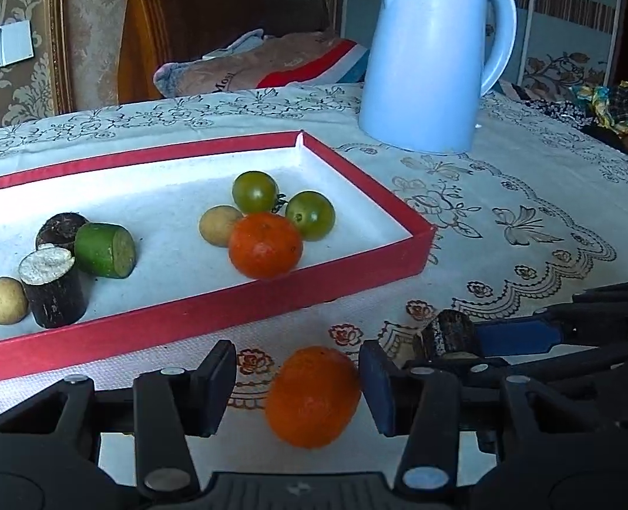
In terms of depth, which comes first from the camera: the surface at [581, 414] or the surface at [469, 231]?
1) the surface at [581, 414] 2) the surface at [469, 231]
1) the surface at [581, 414]
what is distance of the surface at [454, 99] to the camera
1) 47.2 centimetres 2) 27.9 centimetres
1) 47.2 centimetres
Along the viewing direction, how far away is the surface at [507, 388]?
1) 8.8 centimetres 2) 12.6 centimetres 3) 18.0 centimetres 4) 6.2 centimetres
1) 8.8 centimetres
